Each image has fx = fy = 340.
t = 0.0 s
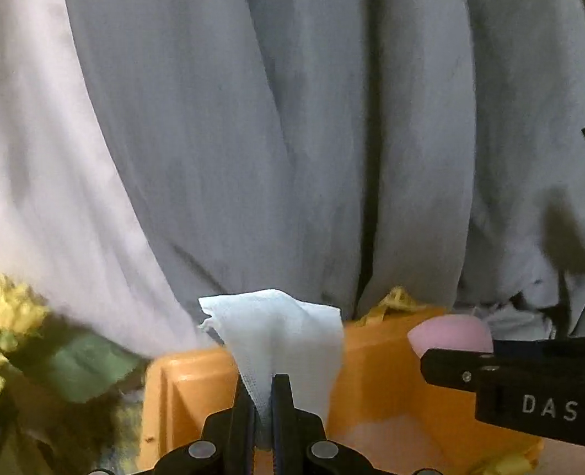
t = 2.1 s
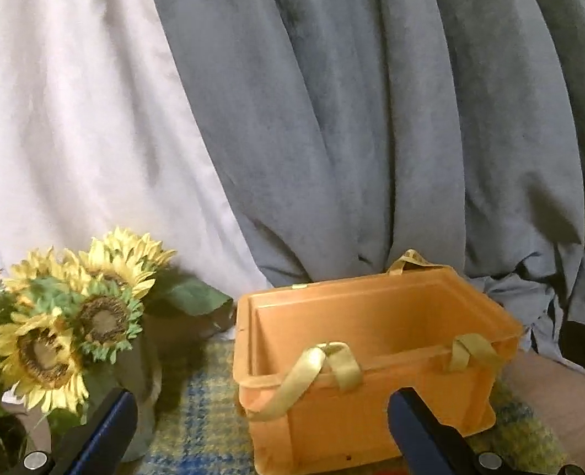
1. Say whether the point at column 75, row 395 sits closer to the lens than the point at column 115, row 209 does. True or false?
true
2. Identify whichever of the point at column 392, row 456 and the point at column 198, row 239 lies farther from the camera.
The more distant is the point at column 198, row 239.
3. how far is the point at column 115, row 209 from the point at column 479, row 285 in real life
Close to 0.580 meters.
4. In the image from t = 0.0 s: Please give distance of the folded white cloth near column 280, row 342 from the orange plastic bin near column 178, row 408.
Best guess: 0.172 meters.
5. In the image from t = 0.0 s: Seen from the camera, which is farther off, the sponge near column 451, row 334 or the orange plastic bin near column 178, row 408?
The farther one is the orange plastic bin.
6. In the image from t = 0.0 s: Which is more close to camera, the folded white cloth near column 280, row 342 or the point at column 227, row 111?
Pretty sure it's the folded white cloth near column 280, row 342.
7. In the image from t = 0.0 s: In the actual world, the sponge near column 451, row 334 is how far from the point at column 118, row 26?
They're about 0.308 meters apart.
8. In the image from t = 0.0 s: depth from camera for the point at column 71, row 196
Close to 0.261 meters.
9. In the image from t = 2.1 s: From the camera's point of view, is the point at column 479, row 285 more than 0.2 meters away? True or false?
true
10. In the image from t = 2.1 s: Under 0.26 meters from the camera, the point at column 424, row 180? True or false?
false
